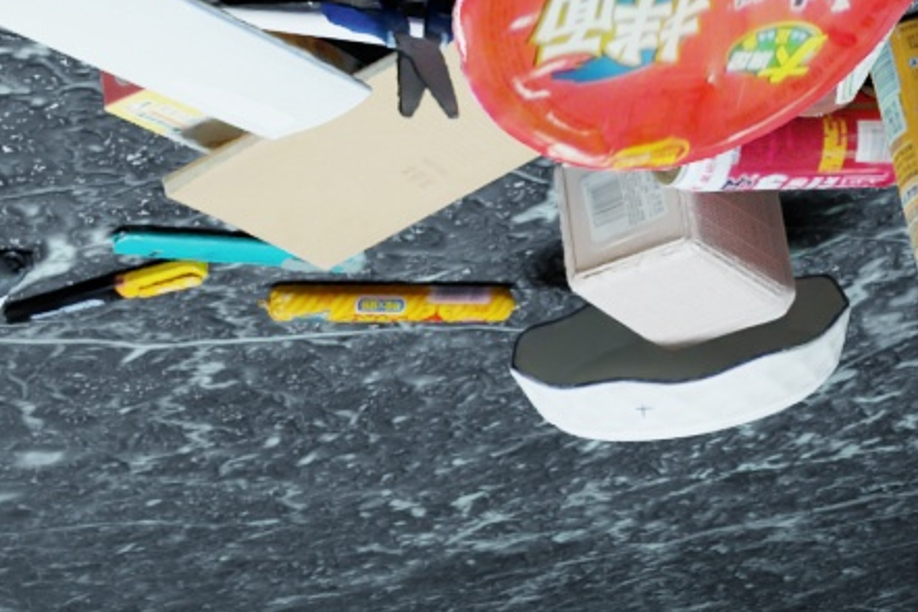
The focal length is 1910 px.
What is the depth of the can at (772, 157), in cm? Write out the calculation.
Opposite edges: (667, 184), (875, 100)
Actual size across the line of sight: about 11.4 cm
Apparent size = sqrt((875 - 667)^2 + (184 - 100)^2) = 224 px
Distance = focal length * actual size / apparent size = 1910 * 11.4 / 224 = 97.2 cm
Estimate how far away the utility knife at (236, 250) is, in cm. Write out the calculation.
Opposite edges: (109, 239), (362, 258)
Actual size across the line of sight: about 13.7 cm
Apparent size = sqrt((362 - 109)^2 + (258 - 239)^2) = 254 px
Distance = focal length * actual size / apparent size = 1910 * 13.7 / 254 = 103.0 cm
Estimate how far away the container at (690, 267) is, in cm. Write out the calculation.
Opposite edges: (563, 255), (790, 255)
Actual size across the line of sight: about 12.1 cm
Apparent size = 790 - 563 = 227 px
Distance = focal length * actual size / apparent size = 1910 * 12.1 / 227 = 101.8 cm
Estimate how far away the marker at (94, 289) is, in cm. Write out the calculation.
Opposite edges: (3, 309), (209, 268)
Actual size across the line of sight: about 11.6 cm
Apparent size = sqrt((209 - 3)^2 + (309 - 268)^2) = 210 px
Distance = focal length * actual size / apparent size = 1910 * 11.6 / 210 = 105.5 cm
